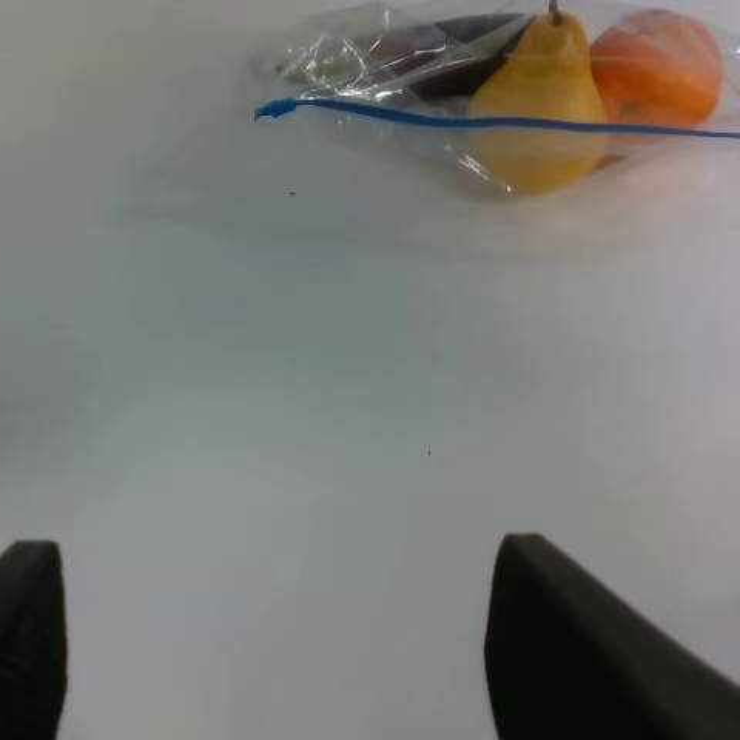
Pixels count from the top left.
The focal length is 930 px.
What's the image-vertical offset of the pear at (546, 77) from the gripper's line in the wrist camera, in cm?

up by 3 centimetres

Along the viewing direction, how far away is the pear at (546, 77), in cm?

45 centimetres

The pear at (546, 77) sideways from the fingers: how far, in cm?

right by 14 centimetres

